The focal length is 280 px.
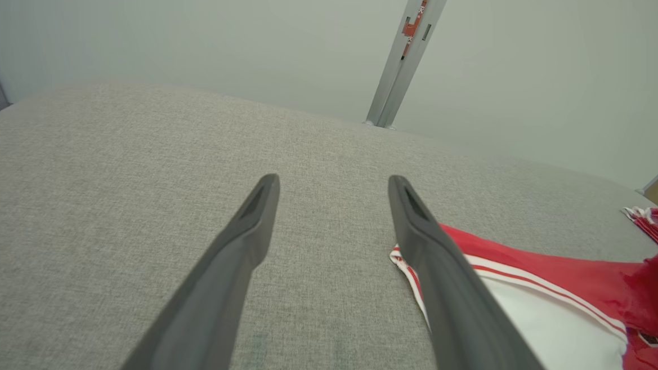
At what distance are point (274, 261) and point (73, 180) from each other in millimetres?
177

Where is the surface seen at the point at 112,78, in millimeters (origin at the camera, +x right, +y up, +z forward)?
(-313, 154, 374)

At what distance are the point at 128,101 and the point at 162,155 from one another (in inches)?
5.13

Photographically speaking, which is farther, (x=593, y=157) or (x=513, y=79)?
(x=593, y=157)

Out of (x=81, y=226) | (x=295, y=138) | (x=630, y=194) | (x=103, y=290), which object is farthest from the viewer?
(x=630, y=194)

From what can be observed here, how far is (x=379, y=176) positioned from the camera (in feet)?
1.011

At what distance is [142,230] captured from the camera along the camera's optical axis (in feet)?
0.633

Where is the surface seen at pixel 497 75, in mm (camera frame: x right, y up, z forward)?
(418, 271, 662)

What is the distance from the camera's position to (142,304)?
160 millimetres

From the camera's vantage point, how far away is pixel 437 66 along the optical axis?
0.646 m

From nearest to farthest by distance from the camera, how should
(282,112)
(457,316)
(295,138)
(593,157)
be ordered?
(457,316)
(295,138)
(282,112)
(593,157)

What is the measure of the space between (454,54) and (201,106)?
579 millimetres

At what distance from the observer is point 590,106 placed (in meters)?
0.715

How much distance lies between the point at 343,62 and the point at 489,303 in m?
0.656

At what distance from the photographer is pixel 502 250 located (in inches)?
9.95

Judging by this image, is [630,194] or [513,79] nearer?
[630,194]

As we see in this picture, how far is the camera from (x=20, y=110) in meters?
0.273

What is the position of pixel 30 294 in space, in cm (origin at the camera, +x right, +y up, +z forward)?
(-17.1, -6.4, 14.9)

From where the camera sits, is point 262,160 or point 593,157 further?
point 593,157

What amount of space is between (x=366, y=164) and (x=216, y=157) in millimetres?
164

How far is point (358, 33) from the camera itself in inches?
23.48

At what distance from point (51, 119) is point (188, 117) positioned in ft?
0.436

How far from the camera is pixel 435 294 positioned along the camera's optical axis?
0.233ft
